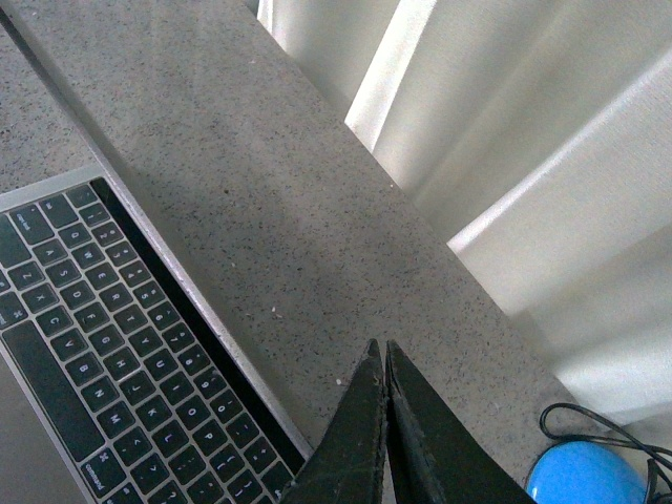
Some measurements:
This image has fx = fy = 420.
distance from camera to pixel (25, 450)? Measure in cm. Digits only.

22.9

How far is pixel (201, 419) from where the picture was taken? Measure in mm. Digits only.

262

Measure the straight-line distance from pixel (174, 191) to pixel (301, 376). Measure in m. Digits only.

0.182

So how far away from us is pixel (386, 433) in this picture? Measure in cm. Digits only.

8.3

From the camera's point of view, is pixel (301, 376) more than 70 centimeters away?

no

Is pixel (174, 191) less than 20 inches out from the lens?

yes

